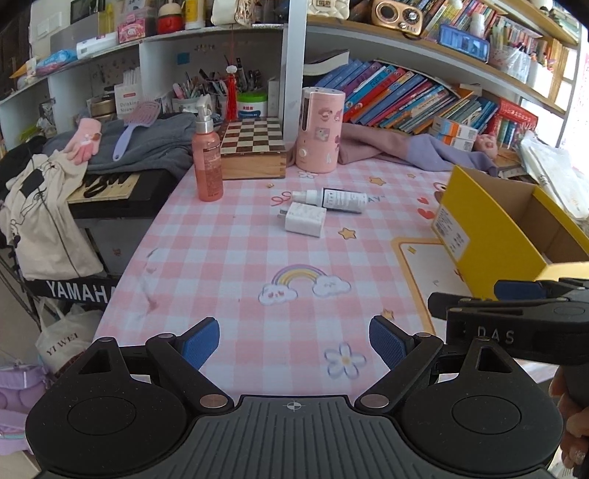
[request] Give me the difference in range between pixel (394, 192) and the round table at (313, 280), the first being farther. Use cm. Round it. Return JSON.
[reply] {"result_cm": null}
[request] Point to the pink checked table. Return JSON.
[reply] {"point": [228, 265]}
